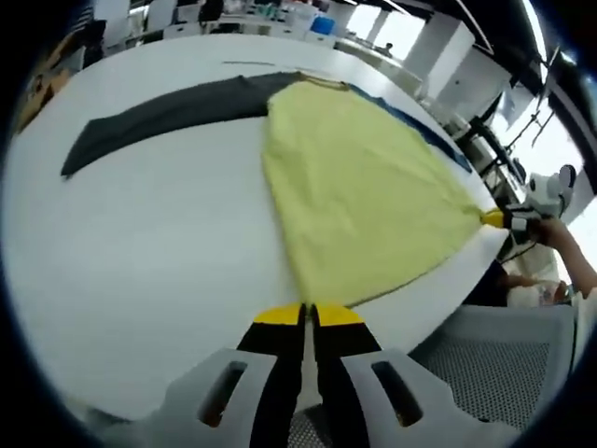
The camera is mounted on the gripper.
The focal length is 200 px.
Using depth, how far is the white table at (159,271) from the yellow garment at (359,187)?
~0.198 m.
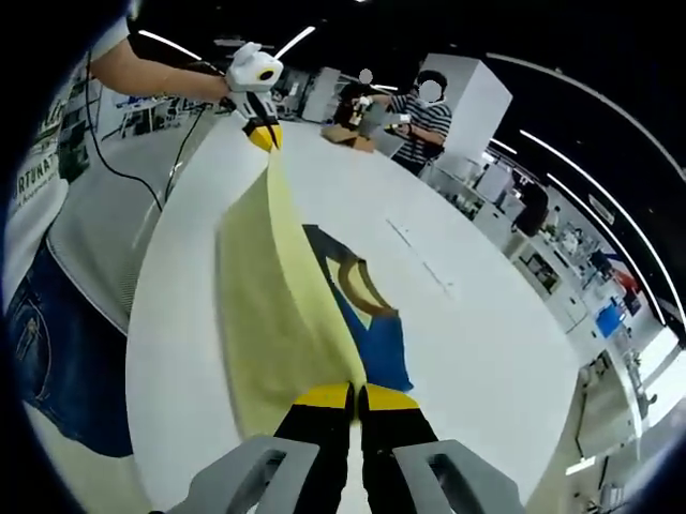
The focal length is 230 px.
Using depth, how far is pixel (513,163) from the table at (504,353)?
~5.787 m.
